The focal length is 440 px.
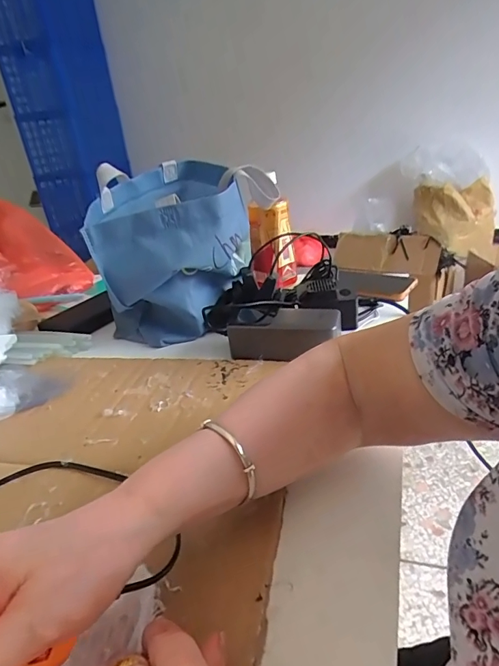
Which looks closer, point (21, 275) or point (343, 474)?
point (343, 474)

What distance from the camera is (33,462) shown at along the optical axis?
1.329 feet

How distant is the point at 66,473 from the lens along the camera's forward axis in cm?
38.7

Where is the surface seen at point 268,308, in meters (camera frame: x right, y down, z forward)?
(0.024, -0.032, 0.558)

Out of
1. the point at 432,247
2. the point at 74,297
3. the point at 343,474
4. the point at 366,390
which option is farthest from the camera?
the point at 432,247

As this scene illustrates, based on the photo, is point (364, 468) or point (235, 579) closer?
point (235, 579)

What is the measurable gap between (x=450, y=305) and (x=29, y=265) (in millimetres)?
853

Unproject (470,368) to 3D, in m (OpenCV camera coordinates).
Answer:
(0.129, 0.020, 0.257)

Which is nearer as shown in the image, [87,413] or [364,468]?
[364,468]

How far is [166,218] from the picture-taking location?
1.690 feet

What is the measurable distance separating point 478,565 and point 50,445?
36.7cm

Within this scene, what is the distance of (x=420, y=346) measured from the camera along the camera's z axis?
28.5 cm

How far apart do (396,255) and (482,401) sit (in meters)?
2.020

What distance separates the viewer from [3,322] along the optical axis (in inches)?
24.86

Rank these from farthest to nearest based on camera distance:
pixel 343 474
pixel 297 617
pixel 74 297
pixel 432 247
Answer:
pixel 432 247 → pixel 74 297 → pixel 343 474 → pixel 297 617

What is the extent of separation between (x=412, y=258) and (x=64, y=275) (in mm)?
1664

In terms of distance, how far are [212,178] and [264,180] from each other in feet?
0.318

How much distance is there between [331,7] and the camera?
0.902m

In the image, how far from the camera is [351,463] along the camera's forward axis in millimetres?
352

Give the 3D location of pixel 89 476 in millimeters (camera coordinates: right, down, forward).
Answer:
(-137, 124, 379)

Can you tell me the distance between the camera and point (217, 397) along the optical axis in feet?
1.542

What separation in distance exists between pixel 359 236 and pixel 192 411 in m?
1.962

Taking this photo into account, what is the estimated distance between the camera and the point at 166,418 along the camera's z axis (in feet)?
1.457
